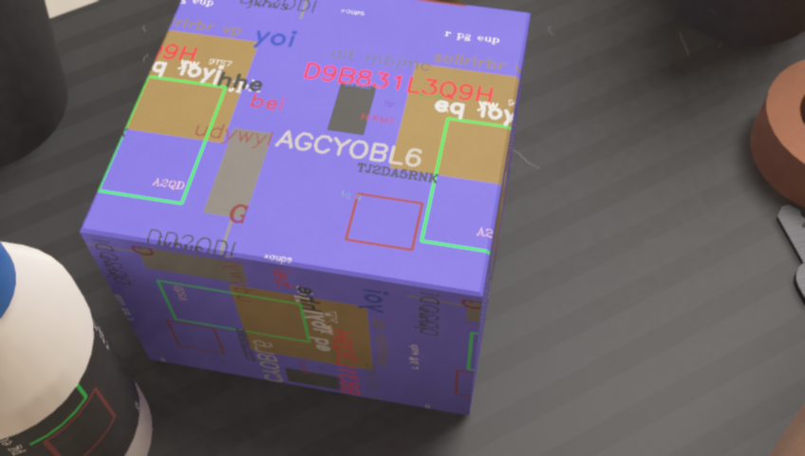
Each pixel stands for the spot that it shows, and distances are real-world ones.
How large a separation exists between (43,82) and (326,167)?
0.443ft

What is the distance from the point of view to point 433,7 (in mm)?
274

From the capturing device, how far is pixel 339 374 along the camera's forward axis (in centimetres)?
27.9

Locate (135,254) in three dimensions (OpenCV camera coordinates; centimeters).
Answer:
(-6.6, 0.6, 24.0)

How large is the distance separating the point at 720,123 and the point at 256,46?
171 mm

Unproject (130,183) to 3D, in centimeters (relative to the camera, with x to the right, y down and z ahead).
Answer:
(-6.8, -1.1, 24.2)

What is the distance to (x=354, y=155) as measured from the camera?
0.246 meters

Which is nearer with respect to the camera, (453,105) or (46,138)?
(453,105)

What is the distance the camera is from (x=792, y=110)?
322 mm

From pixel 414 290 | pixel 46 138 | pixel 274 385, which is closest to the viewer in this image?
pixel 414 290

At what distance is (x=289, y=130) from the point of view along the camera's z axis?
251 mm

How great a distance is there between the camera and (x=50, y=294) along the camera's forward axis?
22.0 centimetres

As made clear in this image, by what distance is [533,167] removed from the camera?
1.097 ft

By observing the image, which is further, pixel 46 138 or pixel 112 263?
pixel 46 138

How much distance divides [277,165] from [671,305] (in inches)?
5.37

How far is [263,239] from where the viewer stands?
233mm

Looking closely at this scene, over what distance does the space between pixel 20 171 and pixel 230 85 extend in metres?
0.118

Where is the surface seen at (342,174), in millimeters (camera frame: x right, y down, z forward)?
(-15, -13, 243)

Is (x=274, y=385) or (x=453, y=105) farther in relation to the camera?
(x=274, y=385)

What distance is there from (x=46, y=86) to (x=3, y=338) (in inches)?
5.74

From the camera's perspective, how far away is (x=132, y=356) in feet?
0.980

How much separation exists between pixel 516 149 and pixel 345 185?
113mm

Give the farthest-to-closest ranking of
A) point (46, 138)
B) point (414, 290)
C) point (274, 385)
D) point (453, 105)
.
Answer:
point (46, 138) → point (274, 385) → point (453, 105) → point (414, 290)
